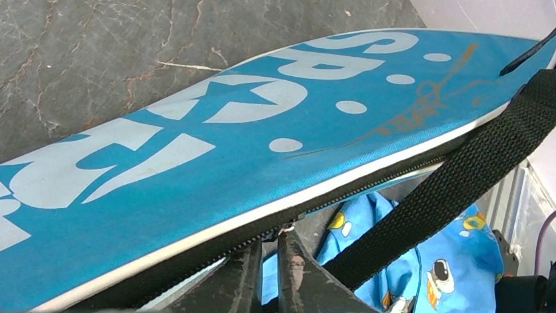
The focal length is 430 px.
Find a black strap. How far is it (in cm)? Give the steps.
Position in the image: (502, 145)
Opposite edges: (455, 151), (489, 188)
Apparent size = sqrt((489 - 455)^2 + (188 - 151)^2) = 50 px
Physical size: about 1.7 cm
Distance from the camera = focal length * physical size / apparent size = 430 * 1.7 / 50 = 14.6 cm
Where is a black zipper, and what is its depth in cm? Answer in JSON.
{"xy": [145, 285], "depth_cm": 11.0}
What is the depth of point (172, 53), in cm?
33.0
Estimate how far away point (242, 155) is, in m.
0.18
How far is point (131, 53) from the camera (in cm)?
30.8
